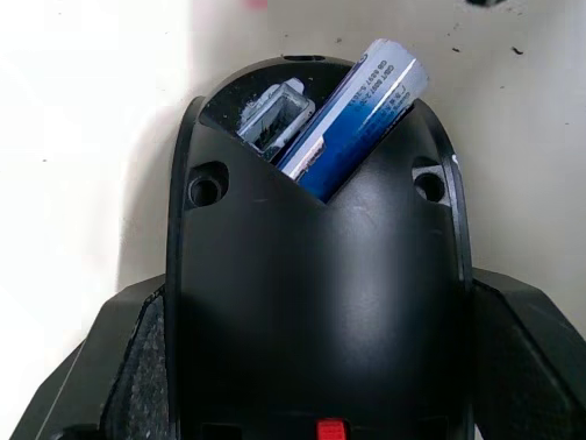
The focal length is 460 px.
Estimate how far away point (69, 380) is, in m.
0.06
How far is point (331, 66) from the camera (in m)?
0.09
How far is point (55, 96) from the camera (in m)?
0.12
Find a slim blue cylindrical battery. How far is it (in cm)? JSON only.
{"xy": [381, 85], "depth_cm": 8.4}
